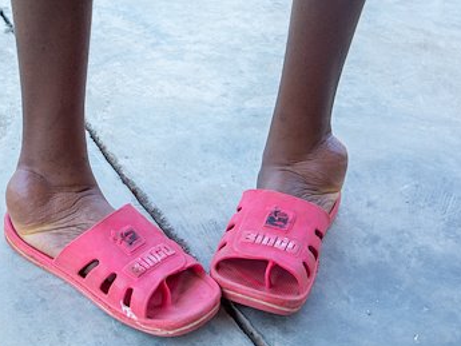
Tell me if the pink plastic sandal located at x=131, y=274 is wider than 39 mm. Yep
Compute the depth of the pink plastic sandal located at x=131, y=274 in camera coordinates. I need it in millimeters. Roughly 1012 mm
